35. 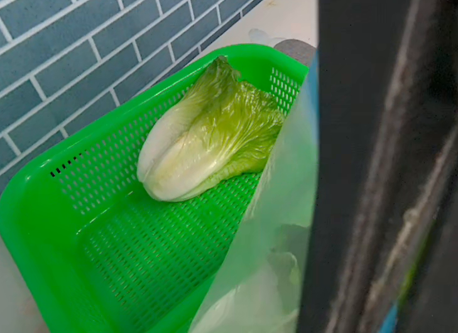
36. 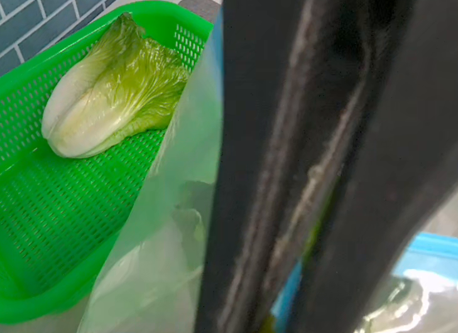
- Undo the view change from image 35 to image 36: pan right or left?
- left
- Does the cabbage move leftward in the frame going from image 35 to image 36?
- yes
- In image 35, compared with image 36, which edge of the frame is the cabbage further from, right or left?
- left
